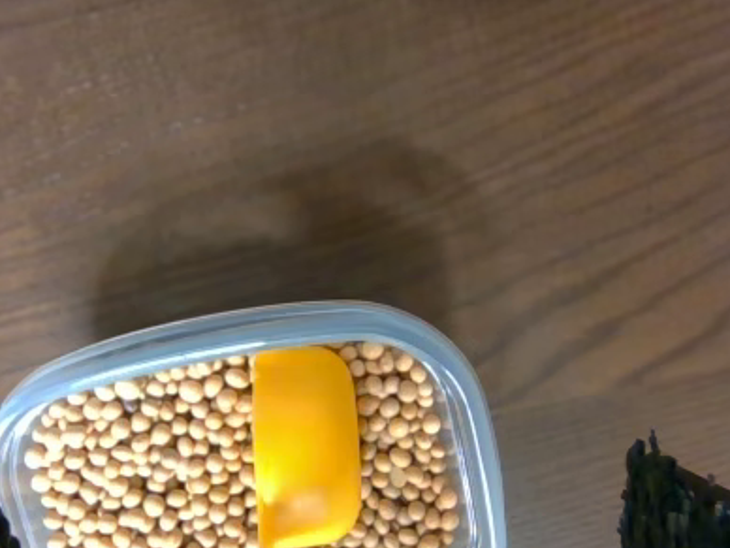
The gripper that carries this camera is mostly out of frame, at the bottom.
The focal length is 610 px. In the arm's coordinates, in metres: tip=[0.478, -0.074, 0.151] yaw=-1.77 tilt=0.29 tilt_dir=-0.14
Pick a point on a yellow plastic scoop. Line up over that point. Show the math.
Yellow plastic scoop: at (303, 415)
Where the gripper would land: (302, 383)
Gap right in the picture ≈ 0.001 m
Gap up in the picture ≈ -0.009 m
Picture right, in the arm's axes = (cos(yaw), sin(yaw)) = (cos(-1.77), sin(-1.77)) = (-0.198, -0.980)
Picture up, in the arm's axes = (-sin(yaw), cos(yaw)) = (0.980, -0.198)
Move = gap right × picture right + gap up × picture up = 0.001 × (-0.198, -0.980) + (-0.009) × (0.980, -0.198) = (-0.009, 0.001) m
Goal = tip + move = (0.478, -0.074) + (-0.009, 0.001) = (0.469, -0.073) m
Length of the move = √((-0.009)² + 0.001²) = 0.009 m
Lined up before moving (within 0.02 m)? 0.009 < 0.02, so yes
